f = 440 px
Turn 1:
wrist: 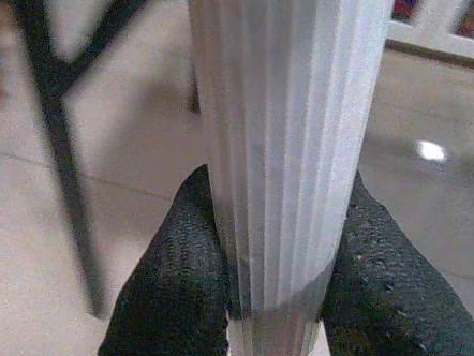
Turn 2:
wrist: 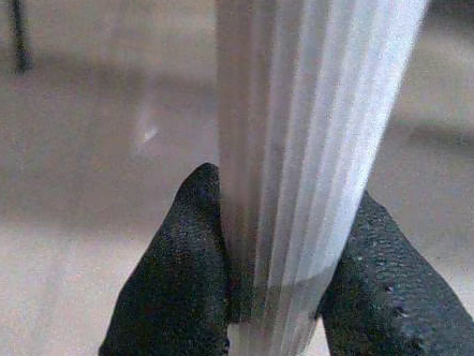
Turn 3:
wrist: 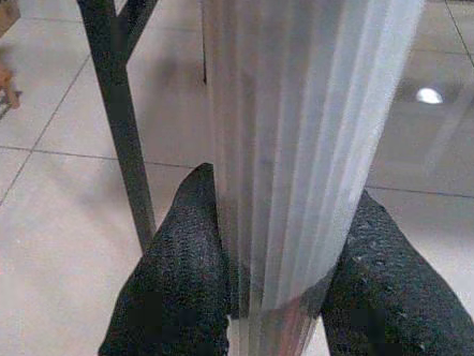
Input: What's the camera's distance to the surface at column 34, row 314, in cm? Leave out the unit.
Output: 78.5
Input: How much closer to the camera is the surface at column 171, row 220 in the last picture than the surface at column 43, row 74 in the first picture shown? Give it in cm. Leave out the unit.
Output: 36.8
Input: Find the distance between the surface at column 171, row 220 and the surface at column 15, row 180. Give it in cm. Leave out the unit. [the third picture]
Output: 100.9
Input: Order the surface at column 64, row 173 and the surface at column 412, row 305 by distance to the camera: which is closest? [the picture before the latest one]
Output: surface at column 412, row 305
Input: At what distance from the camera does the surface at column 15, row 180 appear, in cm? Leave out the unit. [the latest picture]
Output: 95.9
